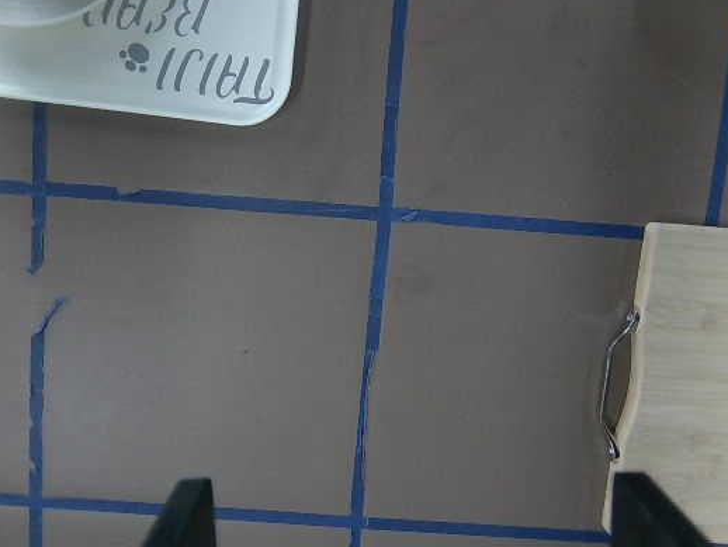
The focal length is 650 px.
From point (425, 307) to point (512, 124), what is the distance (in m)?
0.146

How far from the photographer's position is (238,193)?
462 millimetres

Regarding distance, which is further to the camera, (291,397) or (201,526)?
(291,397)

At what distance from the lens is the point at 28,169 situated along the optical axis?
1.495 ft

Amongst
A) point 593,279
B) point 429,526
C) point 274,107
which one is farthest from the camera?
point 429,526

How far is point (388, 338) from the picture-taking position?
48.4 centimetres

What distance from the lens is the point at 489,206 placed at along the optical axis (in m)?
0.467

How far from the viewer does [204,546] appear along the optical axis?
14.0 cm

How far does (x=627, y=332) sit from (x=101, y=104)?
40.8 cm

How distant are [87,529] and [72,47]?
0.359m

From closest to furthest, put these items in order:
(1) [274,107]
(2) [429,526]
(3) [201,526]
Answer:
1. (3) [201,526]
2. (1) [274,107]
3. (2) [429,526]

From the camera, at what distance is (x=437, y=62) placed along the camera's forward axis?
0.448 m

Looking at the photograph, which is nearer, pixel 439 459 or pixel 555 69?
pixel 555 69

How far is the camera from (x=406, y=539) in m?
0.514

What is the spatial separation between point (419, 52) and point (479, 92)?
5.1cm

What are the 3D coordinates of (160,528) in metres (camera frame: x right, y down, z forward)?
(-0.038, 0.048, 0.124)

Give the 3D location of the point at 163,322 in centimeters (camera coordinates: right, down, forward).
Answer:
(-14.6, 3.6, 47.7)

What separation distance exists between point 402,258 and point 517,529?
234mm

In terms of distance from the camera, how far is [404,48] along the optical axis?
446mm

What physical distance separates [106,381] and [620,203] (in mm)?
399

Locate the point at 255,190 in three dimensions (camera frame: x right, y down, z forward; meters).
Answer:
(-0.078, -0.059, 0.462)

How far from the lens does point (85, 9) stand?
0.427 m

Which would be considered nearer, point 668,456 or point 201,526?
point 201,526
